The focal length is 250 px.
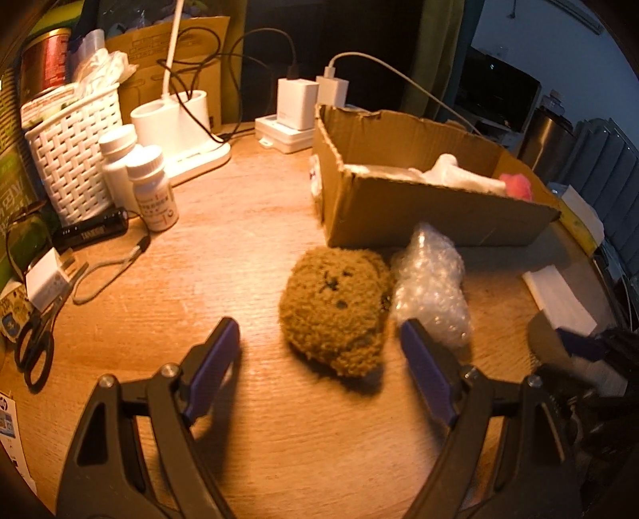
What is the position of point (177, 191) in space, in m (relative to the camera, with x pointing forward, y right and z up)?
(0.200, -0.134, 0.063)

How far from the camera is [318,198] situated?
17.9cm

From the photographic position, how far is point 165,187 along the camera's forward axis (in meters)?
0.148

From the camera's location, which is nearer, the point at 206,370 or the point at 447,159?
the point at 206,370

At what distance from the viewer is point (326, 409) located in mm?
106

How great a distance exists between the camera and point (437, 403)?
0.224ft

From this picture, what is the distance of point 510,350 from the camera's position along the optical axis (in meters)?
0.132

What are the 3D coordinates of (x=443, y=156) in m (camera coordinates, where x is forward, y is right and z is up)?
(0.193, 0.117, 0.095)

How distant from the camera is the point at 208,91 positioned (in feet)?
0.779

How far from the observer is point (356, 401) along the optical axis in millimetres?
110

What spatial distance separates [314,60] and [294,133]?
61.1 cm

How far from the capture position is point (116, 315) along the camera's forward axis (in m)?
0.116

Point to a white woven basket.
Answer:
(76,160)

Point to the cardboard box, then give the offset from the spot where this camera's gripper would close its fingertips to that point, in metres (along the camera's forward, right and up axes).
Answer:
(431,216), offset (0.019, 0.076, 0.063)

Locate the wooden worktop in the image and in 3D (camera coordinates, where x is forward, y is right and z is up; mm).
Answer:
(240, 248), at (165, -54, 7)

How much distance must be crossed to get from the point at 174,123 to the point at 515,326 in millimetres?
369

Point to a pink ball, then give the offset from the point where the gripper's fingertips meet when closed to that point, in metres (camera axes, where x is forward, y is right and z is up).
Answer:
(517,186), offset (0.051, 0.206, 0.109)

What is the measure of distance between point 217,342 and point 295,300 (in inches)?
1.64

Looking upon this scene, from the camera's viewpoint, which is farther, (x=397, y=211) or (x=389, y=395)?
(x=397, y=211)

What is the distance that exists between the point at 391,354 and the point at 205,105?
0.296 metres

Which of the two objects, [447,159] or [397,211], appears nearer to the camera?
[397,211]

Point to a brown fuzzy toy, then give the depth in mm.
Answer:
[336,308], 111 mm
